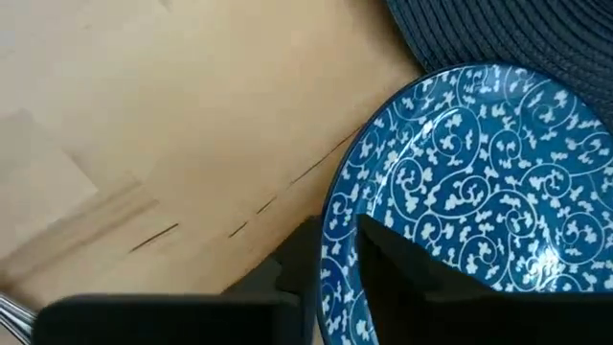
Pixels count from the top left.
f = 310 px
Along the approach axis only, how far from the fingertips to the dish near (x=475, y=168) (centimetres)?

7.5 centimetres

L/R offset to the dish from the tips (centimetres)?

8.7 centimetres right

